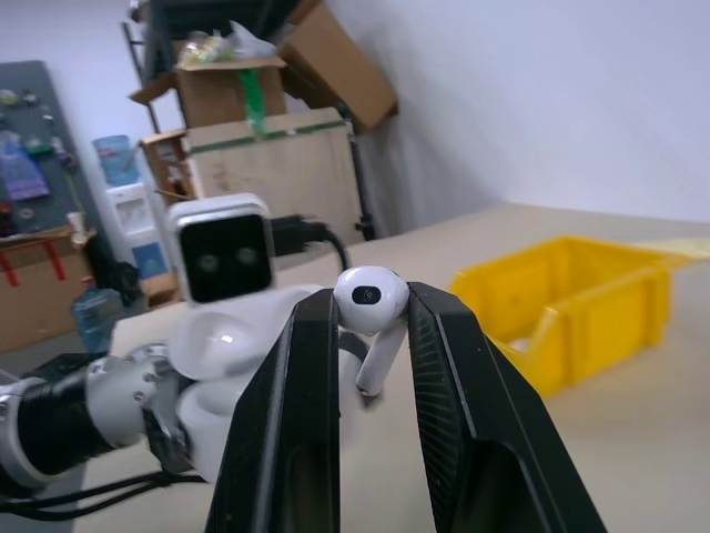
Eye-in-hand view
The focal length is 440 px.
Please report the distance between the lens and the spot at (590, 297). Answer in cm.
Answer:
Estimated at 30.4 cm.
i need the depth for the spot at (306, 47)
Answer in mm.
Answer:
Around 958 mm.
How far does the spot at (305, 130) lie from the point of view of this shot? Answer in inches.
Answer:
I'd say 40.4 in.
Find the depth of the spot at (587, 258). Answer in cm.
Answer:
41.6 cm from the camera.
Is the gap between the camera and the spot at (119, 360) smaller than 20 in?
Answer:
yes
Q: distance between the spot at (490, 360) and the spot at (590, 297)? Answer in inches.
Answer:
Close to 10.9 in.
